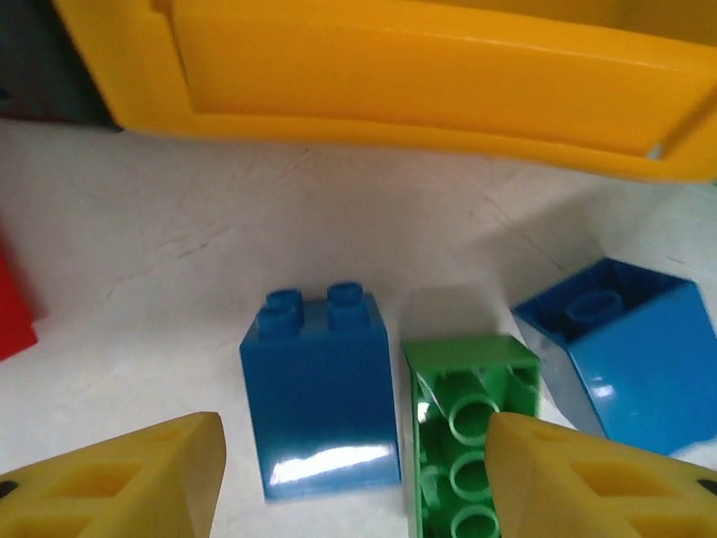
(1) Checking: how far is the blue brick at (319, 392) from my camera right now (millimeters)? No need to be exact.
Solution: 95
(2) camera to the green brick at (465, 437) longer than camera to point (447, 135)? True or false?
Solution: True.
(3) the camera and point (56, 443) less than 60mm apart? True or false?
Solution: False.
